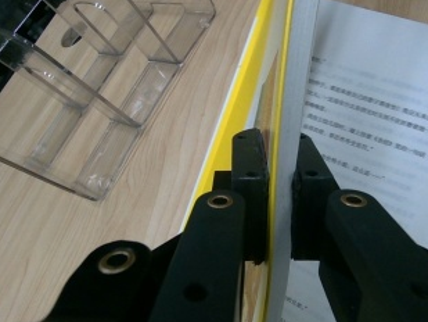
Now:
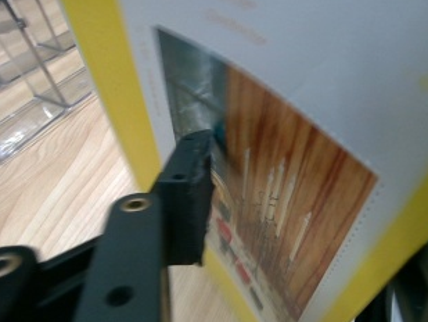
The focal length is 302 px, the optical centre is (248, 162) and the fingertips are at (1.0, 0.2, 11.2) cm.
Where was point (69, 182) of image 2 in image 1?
[161, 210]
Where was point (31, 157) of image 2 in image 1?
[124, 188]
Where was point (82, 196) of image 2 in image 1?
[175, 226]
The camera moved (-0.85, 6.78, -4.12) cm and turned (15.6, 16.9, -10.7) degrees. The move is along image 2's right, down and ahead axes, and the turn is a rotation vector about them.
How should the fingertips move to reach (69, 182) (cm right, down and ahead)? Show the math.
Match in image 1: (161, 210)
Lens distortion: small
With the camera's turn undone = (161, 210) rotated by (-15.6, -16.9, 10.7) degrees = (20, 284)
Parallax in y = 284 − 182 = 102 px
Pixels from centre = 284 − 162 = 122 px
Depth = (focal length × move down − pixels from centre × move ahead) ÷ parallax = (302 × 6.78 − 122 × (-4.12)) ÷ 102 = (2047.56 − (-502.64)) ÷ 102 = 2550.2 ÷ 102 = 25.0 cm
Right of the camera = (x − centre x) × depth ÷ focal length = (69 − 248) × 25.0 ÷ 302 = -14.8 cm
Down from the camera = (y − centre y) × depth ÷ focal length = (182 − 162) × 25.0 ÷ 302 = 1.7 cm
From the fingertips = (right, down, depth) − fingertips = (-14.8, 1.7, 25.0) − (1.0, 0.2, 11.2) = (-15.8, 1.5, 13.8) cm
Between the fingers? no
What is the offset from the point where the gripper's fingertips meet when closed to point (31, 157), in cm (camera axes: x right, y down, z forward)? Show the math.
Match in image 1: (124, 188)
Lens distortion: small
With the camera's turn undone = (124, 188) rotated by (-15.6, -16.9, 10.7) degrees = (-23, 249)
Parallax in y = 249 − 157 = 92 px
Pixels from centre = 249 − 162 = 87 px
Depth = (focal length × move down − pixels from centre × move ahead) ÷ parallax = (302 × 6.78 − 87 × (-4.12)) ÷ 92 = (2047.56 − (-358.44)) ÷ 92 = 2406 ÷ 92 = 26.2 cm
Right of the camera ≈ -19.1 cm
Down from the camera ≈ -0.5 cm
From the fingertips = (right, down, depth) − fingertips = (-19.1, -0.5, 26.2) − (1.0, 0.2, 11.2) = (-20.1, -0.7, 15.0) cm
Between the fingers? no
